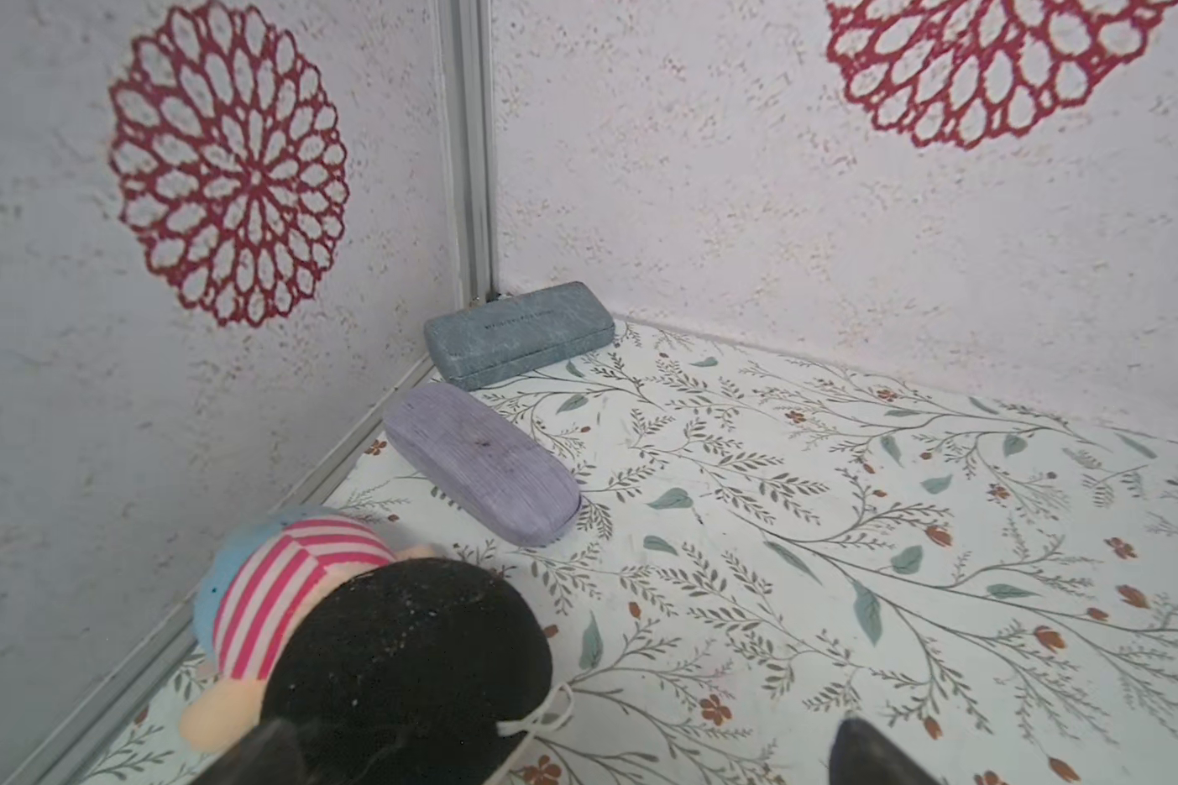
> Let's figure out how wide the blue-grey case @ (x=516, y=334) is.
7.0 cm
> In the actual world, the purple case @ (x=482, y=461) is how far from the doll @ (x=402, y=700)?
18.5 cm
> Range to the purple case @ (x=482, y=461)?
35.8 cm
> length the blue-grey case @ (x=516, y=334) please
15.9 cm
